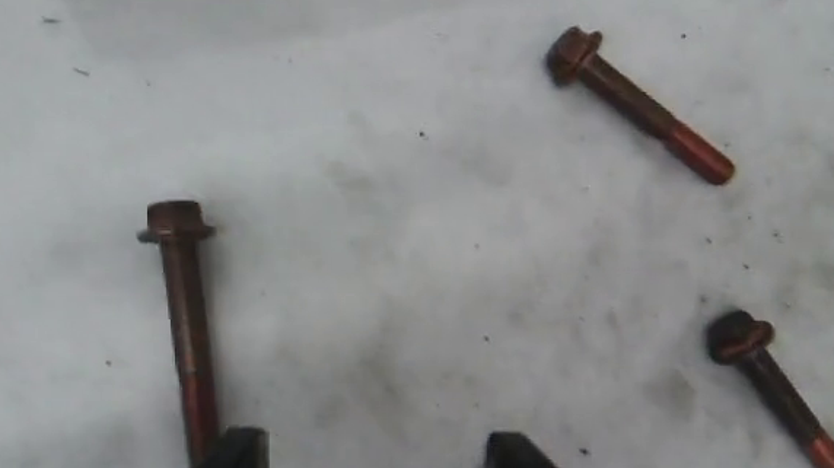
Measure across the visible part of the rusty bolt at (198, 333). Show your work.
True size ≈ 6.2 cm
Edge pixels: (169, 201), (219, 427)
Size in pixels = sqrt((219 - 169)^2 + (427 - 201)^2) = 231 px
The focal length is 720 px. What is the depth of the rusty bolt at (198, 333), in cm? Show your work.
Distance from the camera = focal length * true size / size in pixels = 720 * 6.2 / 231 = 19.3 cm
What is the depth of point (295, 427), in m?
0.202
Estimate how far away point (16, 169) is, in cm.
19.4
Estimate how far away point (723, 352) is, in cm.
22.7
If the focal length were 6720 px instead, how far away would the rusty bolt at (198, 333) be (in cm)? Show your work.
Distance from the camera = focal length * true size / size in pixels = 6720 * 6.2 / 231 = 180.4 cm
